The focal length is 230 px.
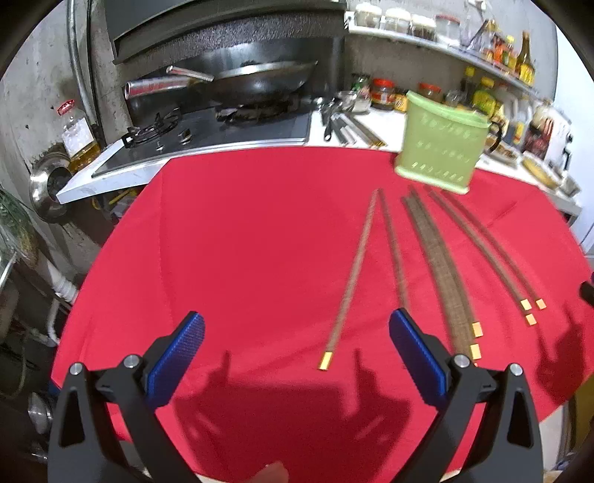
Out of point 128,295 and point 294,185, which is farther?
point 294,185

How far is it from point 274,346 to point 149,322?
0.136m

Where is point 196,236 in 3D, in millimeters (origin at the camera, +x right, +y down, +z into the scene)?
(-127, -18, 270)

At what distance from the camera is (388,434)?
0.123m

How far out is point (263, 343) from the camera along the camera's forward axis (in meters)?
0.182

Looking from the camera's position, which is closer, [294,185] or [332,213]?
[332,213]

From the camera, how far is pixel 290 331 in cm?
18.9

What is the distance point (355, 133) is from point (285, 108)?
22.4 centimetres

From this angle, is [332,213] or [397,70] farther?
[397,70]

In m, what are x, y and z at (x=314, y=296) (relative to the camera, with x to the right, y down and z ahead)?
(0.017, 0.043, 0.211)

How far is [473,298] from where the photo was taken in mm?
190

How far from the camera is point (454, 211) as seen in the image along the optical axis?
11.08 inches

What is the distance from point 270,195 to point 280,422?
0.272 metres

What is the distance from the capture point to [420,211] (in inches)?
10.90

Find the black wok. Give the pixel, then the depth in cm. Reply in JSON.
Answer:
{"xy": [260, 80], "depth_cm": 39.5}

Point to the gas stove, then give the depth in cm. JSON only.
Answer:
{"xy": [208, 130], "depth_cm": 52.6}

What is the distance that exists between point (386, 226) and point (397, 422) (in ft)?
0.708

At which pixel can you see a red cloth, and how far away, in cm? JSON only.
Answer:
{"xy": [241, 230], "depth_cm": 27.1}

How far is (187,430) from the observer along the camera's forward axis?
0.422 feet

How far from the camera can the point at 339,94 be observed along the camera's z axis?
582mm
